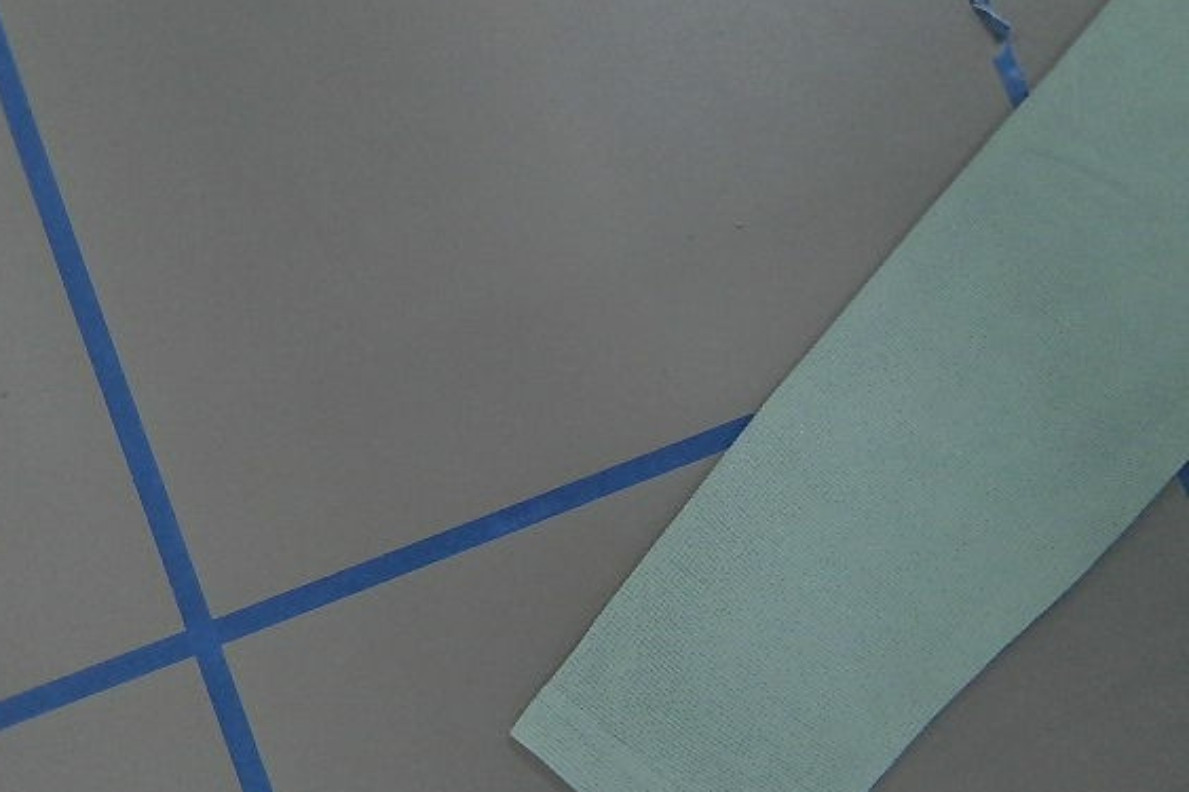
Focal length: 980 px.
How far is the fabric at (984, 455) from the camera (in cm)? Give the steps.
True span ≈ 14.3 cm
Edges: (832, 325), (1099, 552)
Span in pixels = √((1099 − 832)² + (552 − 325)²) = 350 px
Distance = focal length × true span / span in pixels = 980 × 14.3 / 350 = 40.0 cm
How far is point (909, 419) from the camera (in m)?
0.400
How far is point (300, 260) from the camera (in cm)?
38.7
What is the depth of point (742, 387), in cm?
39.8
